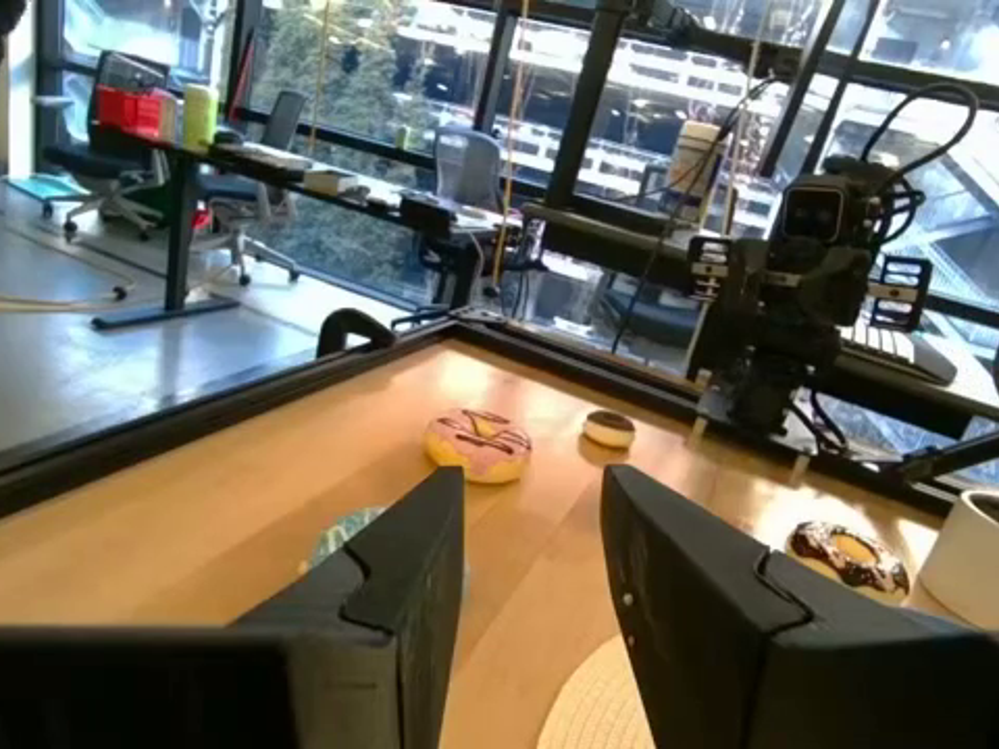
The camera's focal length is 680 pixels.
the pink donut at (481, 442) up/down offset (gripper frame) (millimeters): down by 160
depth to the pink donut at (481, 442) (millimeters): 507
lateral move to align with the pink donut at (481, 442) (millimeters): left by 7
